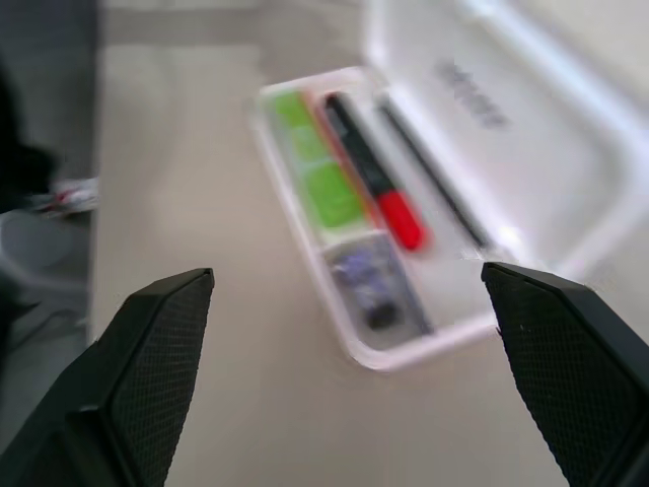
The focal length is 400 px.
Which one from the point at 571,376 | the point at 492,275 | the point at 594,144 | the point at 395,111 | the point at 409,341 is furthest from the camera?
the point at 395,111

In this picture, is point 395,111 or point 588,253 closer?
point 588,253

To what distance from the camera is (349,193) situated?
24.1 cm

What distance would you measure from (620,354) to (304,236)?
0.608 feet

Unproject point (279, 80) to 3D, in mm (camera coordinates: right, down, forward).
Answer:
(-31, -131, 319)

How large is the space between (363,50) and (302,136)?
123 millimetres

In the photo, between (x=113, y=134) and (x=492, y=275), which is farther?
(x=113, y=134)

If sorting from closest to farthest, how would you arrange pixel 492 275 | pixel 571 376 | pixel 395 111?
pixel 571 376 → pixel 492 275 → pixel 395 111

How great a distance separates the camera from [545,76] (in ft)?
0.491

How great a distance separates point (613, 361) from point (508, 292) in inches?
1.24

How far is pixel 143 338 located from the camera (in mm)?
64

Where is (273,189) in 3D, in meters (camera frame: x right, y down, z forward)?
(-0.029, -0.035, 0.259)

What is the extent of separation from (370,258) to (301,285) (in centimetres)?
4.1

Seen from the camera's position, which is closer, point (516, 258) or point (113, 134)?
point (516, 258)

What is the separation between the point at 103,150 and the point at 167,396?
25.9 cm

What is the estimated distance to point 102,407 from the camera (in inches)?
2.11

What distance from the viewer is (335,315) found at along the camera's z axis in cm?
20.6

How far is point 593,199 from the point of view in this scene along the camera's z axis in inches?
5.90

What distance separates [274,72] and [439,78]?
0.143 meters

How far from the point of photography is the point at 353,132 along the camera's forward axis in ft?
0.841

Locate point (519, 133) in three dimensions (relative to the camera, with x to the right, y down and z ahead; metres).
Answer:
(0.092, -0.050, 0.181)

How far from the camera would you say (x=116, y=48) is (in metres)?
0.344

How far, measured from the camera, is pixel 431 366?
18.6cm
